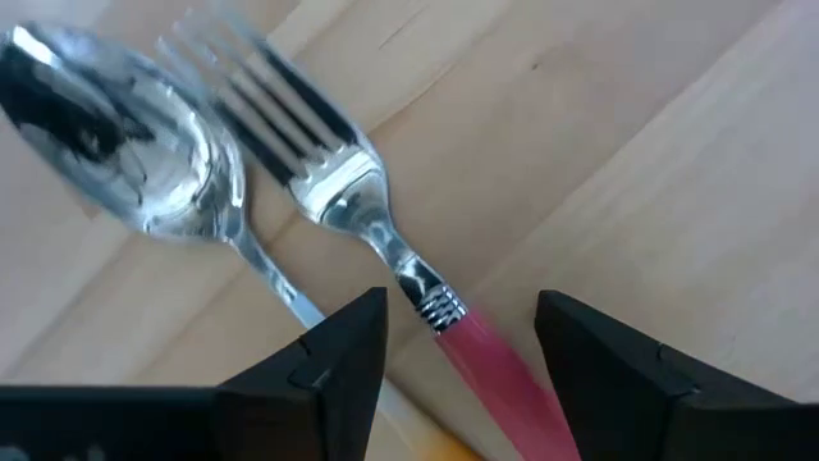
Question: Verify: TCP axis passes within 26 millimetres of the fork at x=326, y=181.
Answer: no

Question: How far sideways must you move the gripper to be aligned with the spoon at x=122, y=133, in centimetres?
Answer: left by 8.6 centimetres

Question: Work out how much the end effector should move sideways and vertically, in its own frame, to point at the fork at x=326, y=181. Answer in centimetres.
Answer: left by 3.2 centimetres, up by 3.2 centimetres

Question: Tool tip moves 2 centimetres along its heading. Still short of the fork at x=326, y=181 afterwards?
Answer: no

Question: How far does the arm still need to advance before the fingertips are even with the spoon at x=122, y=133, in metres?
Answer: approximately 0.013 metres

